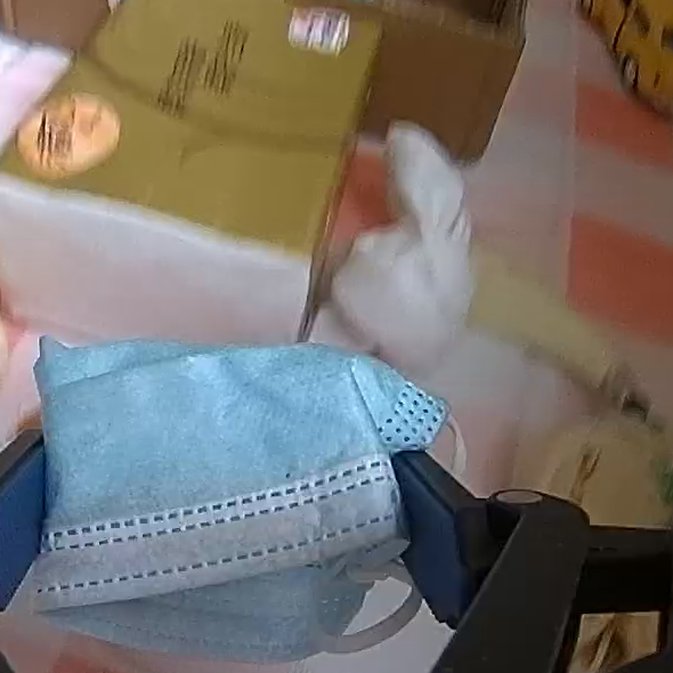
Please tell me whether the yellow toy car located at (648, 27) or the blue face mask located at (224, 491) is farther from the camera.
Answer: The yellow toy car.
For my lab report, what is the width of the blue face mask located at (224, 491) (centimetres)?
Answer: Roughly 5.2 centimetres.
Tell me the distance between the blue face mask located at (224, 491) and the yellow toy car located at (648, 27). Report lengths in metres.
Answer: Roughly 0.375 metres.
